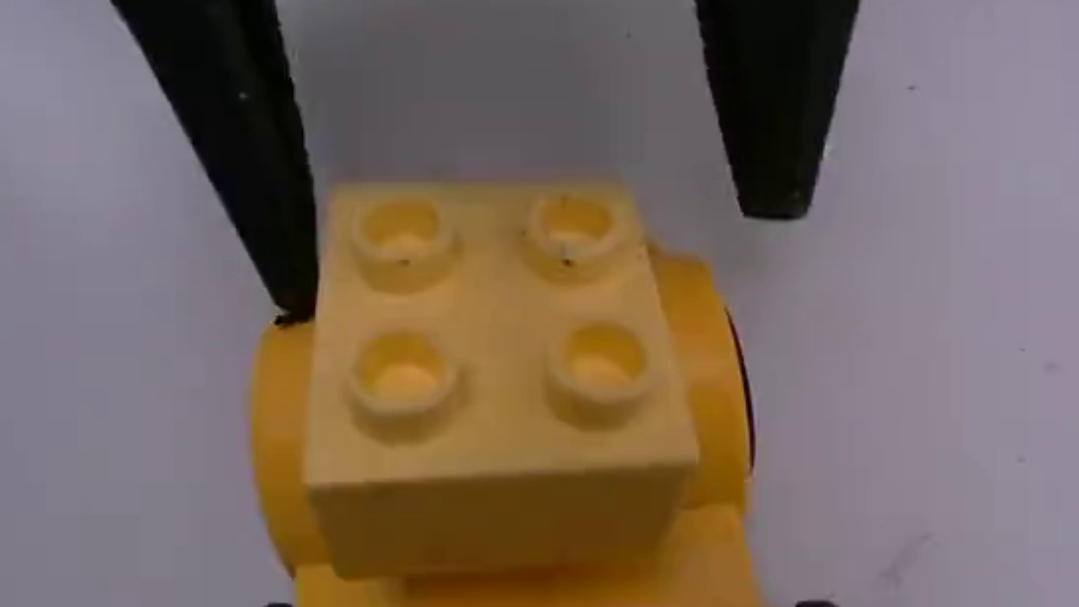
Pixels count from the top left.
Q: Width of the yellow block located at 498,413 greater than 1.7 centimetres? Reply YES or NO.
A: YES
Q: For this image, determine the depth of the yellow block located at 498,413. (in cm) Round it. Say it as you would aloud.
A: Six centimetres
